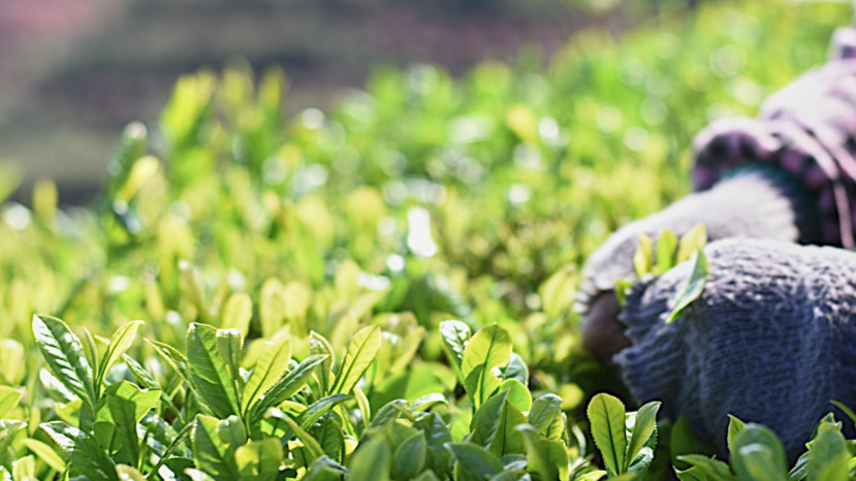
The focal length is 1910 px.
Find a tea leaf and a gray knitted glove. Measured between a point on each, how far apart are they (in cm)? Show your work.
Tea leaf: pixel (691, 286), depth ~ 86.2 cm
Gray knitted glove: pixel (796, 341), depth ~ 87.5 cm
Gap across the image ~ 5.5 cm
Depth gap = 87.5 - 86.2 = 1.3 cm
Distance = sqrt(gap across the image**2 + depth gap**2) = sqrt(5.5**2 + 1.3**2) = 5.7 cm
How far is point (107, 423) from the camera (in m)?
0.798
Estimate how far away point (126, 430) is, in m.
0.801
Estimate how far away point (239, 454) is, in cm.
74.2
